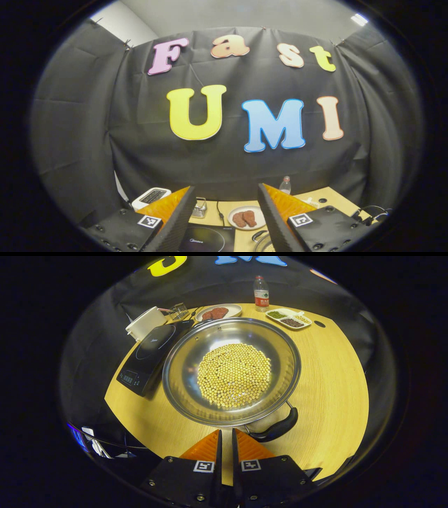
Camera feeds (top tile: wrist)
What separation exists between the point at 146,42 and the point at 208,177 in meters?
1.448

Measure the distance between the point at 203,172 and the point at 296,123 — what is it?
2.078 ft

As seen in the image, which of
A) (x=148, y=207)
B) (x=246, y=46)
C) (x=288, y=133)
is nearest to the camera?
(x=148, y=207)

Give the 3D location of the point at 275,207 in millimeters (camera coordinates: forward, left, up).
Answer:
(84, -44, -77)

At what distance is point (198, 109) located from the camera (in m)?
0.727

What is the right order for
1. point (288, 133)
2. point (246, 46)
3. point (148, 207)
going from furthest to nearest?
point (246, 46)
point (288, 133)
point (148, 207)

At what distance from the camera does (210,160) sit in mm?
709

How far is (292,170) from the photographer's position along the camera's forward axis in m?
0.663

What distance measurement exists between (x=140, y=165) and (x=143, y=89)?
59.4cm

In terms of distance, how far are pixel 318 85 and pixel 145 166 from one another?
1.306 meters

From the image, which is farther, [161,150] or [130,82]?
[130,82]

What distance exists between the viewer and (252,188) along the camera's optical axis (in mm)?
689

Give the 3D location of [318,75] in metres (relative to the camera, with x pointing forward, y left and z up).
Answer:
(0.699, -0.684, 0.417)

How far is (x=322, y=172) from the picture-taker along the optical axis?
0.626 m

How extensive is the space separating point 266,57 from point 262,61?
59mm

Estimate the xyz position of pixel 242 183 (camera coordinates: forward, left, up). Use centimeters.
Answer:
(69.7, -11.0, -37.6)

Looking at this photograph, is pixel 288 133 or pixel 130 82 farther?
pixel 130 82

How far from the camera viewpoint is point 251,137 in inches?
27.68

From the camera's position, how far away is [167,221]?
64mm

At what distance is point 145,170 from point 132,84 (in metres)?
0.725

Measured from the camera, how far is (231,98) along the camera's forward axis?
71.9cm

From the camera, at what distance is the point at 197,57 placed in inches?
31.14
